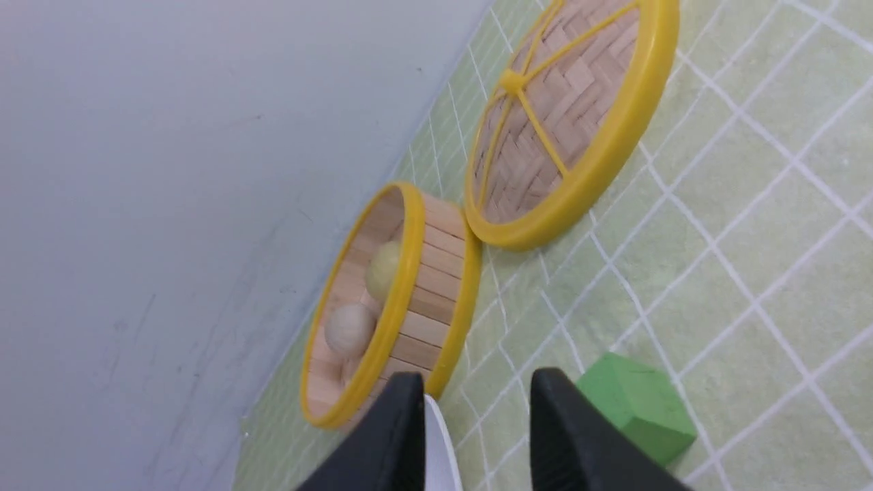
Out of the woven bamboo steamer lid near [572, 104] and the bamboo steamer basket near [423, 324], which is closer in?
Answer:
the woven bamboo steamer lid
